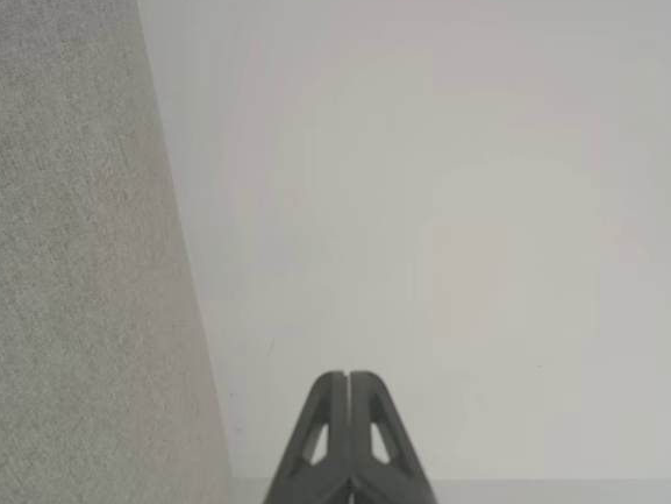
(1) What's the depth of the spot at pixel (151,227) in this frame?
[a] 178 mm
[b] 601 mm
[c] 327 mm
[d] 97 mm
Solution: c
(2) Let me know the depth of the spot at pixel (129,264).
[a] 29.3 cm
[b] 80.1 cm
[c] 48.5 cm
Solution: a
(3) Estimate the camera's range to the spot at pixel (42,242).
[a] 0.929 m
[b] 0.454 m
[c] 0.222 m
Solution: c
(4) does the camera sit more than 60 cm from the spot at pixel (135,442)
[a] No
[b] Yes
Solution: a
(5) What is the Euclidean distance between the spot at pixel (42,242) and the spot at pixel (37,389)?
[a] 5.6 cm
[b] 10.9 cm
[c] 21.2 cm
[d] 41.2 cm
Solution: a
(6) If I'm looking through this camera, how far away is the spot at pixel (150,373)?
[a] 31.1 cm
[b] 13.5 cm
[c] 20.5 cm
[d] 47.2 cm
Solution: a
